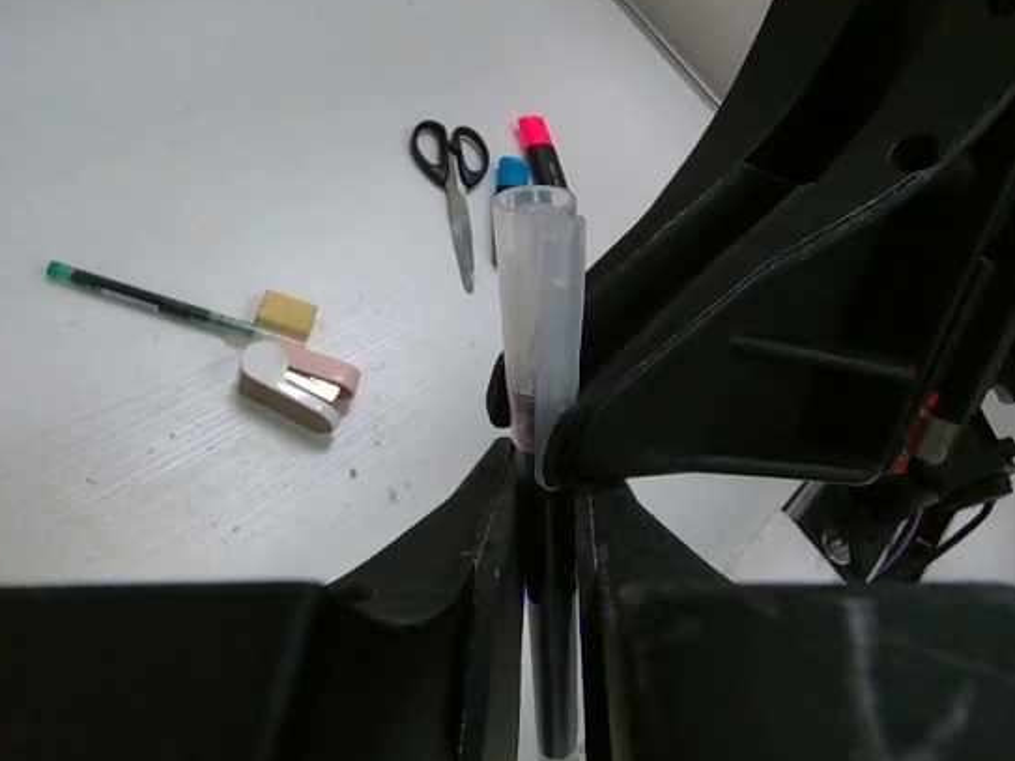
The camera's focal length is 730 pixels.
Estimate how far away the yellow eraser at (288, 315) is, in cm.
41.9
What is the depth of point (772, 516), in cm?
56.5
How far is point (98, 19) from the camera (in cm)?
49.3
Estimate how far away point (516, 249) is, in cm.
9.8
